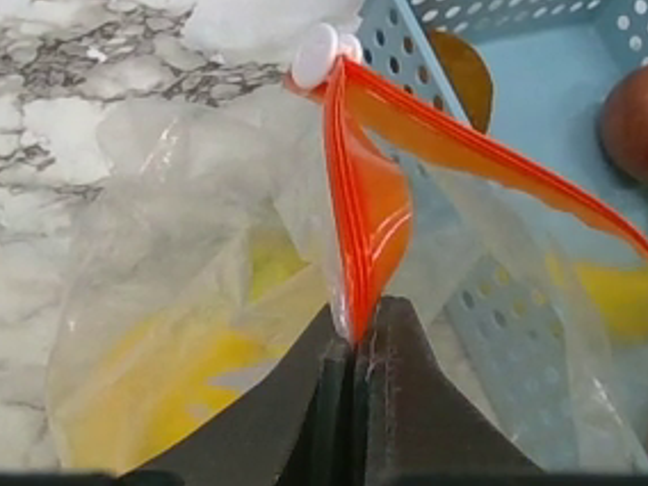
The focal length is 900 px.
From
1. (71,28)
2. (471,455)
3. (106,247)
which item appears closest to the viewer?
(471,455)

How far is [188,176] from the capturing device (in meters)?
0.385

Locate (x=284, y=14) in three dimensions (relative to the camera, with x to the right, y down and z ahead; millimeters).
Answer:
(-20, -115, 448)

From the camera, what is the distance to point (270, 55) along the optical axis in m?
0.435

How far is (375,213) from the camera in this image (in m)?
0.138

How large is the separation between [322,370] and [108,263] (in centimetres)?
26.3

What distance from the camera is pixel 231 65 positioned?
0.424 meters

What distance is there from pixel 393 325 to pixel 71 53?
1.015 feet

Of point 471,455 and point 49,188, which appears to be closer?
point 471,455

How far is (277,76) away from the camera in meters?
0.432

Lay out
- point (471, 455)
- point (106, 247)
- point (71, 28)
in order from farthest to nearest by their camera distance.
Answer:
point (71, 28) > point (106, 247) > point (471, 455)

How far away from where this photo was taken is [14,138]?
371 millimetres

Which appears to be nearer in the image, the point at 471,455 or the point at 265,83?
the point at 471,455

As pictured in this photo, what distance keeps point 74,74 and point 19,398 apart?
141 millimetres

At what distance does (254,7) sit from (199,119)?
3.00 inches

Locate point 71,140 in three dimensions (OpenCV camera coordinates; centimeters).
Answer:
(-10.4, -4.3, 38.0)

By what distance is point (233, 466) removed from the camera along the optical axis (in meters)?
0.081

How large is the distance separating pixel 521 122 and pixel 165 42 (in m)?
0.190

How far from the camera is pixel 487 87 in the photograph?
0.423 metres

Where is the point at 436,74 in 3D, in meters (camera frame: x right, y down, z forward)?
(0.046, -0.068, 0.355)

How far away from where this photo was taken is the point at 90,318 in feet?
1.130

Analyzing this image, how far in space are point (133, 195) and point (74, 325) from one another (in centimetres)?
6.1
